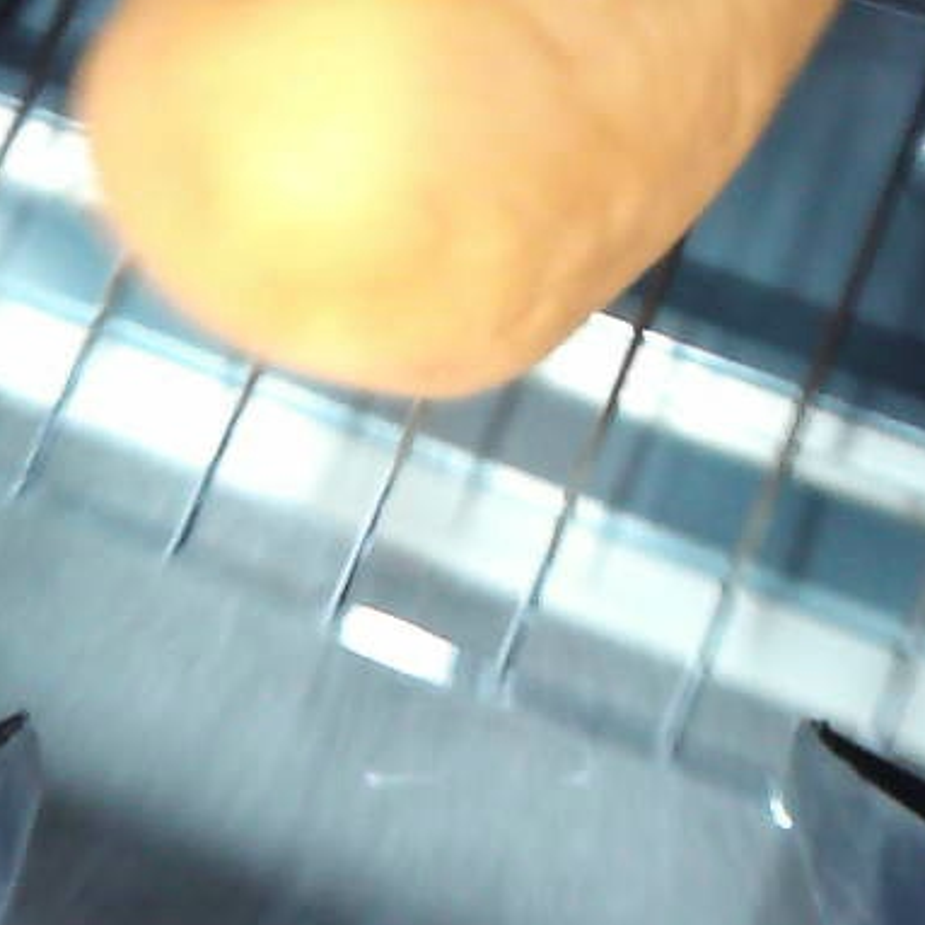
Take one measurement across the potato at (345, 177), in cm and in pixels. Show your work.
Actual size ≈ 7.6 cm
Opposite edges: (100, 177), (728, 177)
Size in pixels = 728 − 100 = 628 px
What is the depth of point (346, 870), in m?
0.22
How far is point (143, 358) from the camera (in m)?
0.23
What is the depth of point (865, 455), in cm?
20.0
